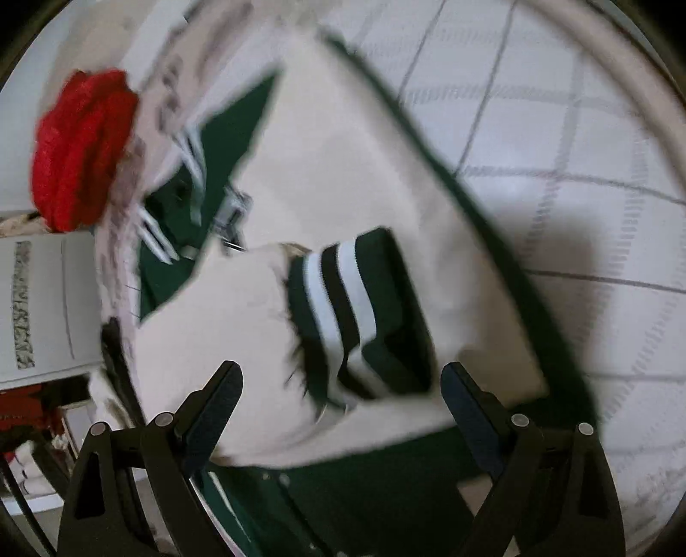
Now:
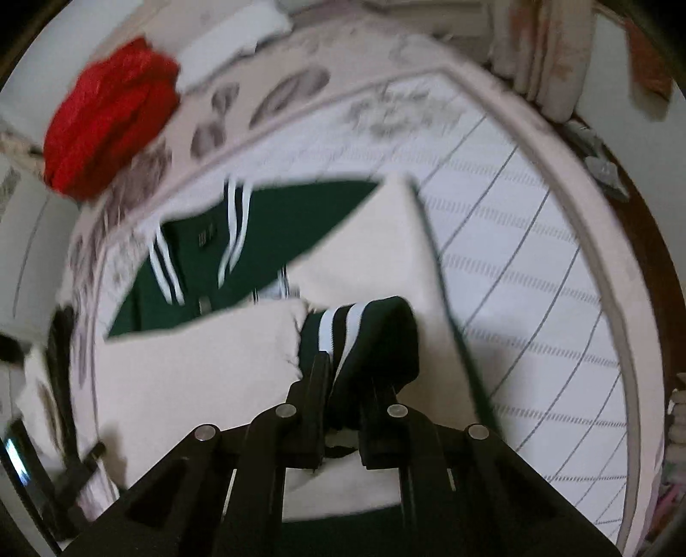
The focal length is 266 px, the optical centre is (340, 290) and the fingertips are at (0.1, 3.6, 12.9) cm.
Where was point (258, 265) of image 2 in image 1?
[219, 189]
